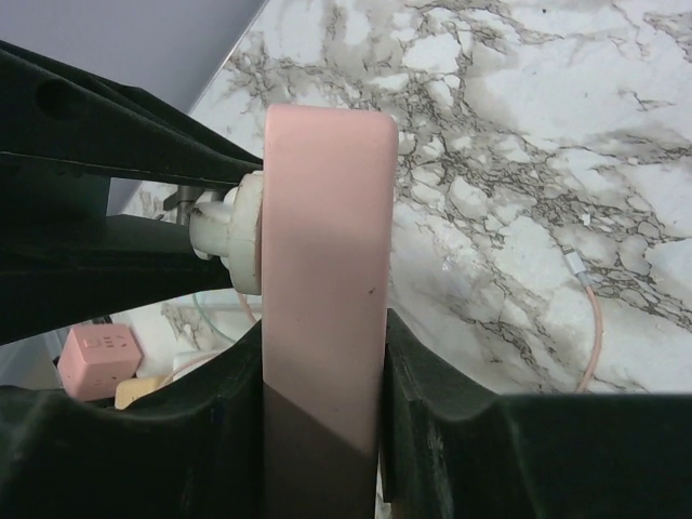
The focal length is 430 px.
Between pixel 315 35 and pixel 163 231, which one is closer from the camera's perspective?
pixel 163 231

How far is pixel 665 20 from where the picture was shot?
287mm

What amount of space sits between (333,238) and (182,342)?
416 mm

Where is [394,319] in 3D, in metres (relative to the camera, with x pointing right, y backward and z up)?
(0.014, -0.128, -0.017)

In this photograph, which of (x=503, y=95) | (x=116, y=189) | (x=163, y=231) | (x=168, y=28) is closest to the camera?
(x=163, y=231)

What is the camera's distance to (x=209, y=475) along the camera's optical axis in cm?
6.4

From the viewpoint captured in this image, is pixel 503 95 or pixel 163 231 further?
pixel 503 95

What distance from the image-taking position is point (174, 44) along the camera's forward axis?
1.790 ft

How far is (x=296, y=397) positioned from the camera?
0.307 ft

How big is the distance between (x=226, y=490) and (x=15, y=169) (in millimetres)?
99

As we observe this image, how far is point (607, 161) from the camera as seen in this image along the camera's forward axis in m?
0.284

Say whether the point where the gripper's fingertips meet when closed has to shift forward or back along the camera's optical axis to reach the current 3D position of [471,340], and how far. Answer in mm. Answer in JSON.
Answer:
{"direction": "forward", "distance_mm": 152}

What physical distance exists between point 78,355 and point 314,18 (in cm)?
44.8

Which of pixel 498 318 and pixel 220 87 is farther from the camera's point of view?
pixel 220 87

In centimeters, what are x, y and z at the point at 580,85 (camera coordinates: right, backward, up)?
(16.8, -30.6, 12.8)

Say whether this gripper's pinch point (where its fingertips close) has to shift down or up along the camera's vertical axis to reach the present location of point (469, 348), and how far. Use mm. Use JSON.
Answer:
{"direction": "down", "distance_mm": 42}

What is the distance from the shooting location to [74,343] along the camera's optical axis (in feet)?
1.502

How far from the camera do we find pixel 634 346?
25.2 cm

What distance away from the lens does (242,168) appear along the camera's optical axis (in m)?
0.117

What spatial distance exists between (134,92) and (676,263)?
0.296 m

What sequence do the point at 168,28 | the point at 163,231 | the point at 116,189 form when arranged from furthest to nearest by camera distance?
1. the point at 116,189
2. the point at 168,28
3. the point at 163,231

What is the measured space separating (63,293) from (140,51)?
0.543 meters

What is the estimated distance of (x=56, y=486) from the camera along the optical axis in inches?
1.43

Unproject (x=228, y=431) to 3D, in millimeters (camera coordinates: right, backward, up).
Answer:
(-21, -74, -30)

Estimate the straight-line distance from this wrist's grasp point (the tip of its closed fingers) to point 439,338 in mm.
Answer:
184

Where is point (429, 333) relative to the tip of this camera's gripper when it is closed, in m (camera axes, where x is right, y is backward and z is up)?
(0.067, -0.169, -0.034)

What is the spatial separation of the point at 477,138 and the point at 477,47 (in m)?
0.087
